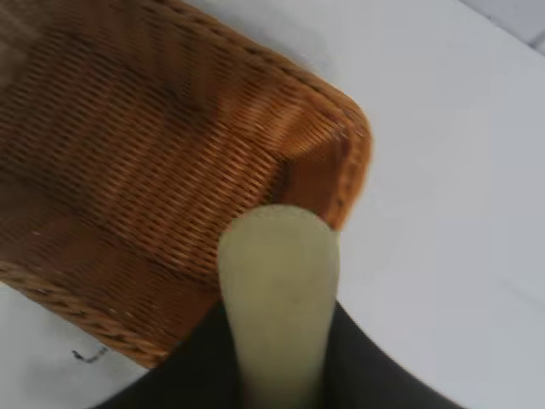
| deeper of the surface at 344,377 and the surface at 80,211 | the surface at 80,211 |
| straight-line distance the surface at 392,294 to the surface at 439,162 | 110 mm |
| depth at the surface at 413,294 | 339 mm |
| point-to-point distance the surface at 413,294–the surface at 344,377 | 287 mm |
| direct distance the surface at 511,234–the surface at 80,211 | 331 mm |
| camera-to-surface at 439,162 distance | 347 mm |
